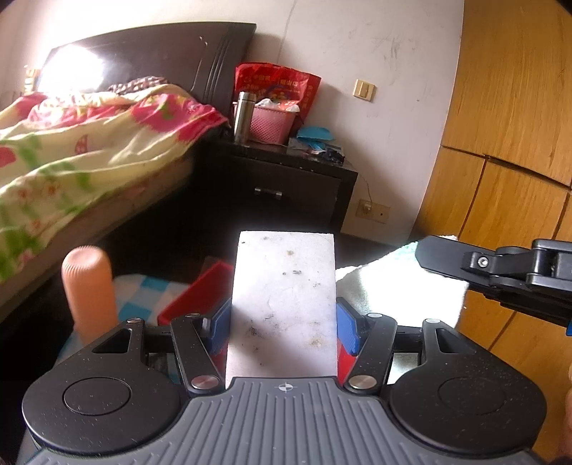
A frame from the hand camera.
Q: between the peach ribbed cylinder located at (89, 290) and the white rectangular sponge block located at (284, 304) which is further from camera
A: The peach ribbed cylinder
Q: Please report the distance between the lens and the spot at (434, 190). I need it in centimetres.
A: 108.9 centimetres
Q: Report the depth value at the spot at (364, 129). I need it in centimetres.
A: 112.7 centimetres
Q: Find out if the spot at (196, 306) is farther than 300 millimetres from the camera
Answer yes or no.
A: Yes
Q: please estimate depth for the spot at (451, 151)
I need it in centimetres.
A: 96.9 centimetres
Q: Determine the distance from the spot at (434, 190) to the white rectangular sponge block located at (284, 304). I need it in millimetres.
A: 1213 millimetres
